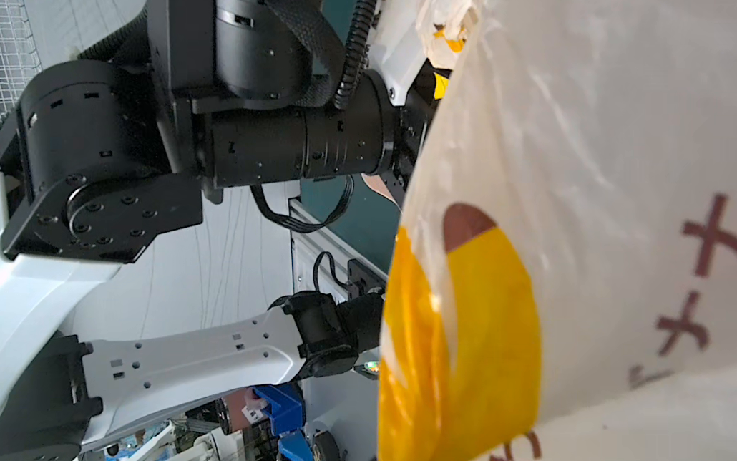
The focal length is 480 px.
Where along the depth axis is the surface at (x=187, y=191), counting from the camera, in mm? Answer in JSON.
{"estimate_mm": 246}
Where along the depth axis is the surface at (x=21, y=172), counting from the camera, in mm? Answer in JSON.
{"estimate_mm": 242}
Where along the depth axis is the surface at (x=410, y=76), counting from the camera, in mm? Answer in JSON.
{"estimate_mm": 267}
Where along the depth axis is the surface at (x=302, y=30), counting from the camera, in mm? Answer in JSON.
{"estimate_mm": 207}
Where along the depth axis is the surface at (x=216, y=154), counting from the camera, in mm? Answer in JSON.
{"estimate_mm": 243}
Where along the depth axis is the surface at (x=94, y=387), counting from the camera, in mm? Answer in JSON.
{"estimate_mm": 388}
